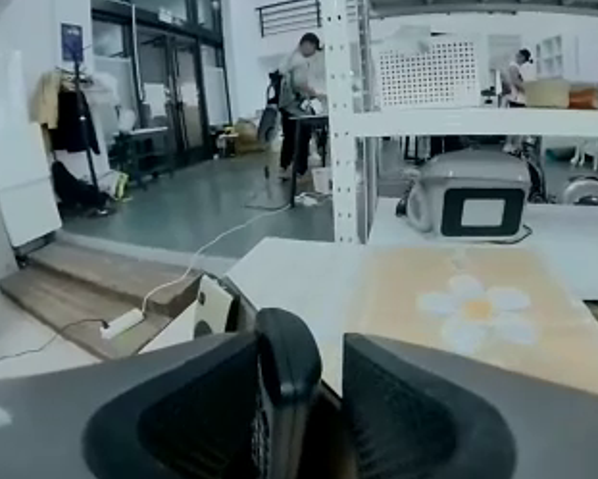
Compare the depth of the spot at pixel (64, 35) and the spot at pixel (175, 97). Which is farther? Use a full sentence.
Comparing the spot at pixel (64, 35) with the spot at pixel (175, 97), the object at greater depth is the spot at pixel (175, 97).
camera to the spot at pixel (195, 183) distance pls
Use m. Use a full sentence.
Along the camera's viewing axis, the spot at pixel (195, 183) is 3.51 meters out.
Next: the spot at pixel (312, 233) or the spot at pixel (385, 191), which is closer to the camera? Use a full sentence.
Out of the spot at pixel (312, 233) and the spot at pixel (385, 191), closest to the camera is the spot at pixel (312, 233).
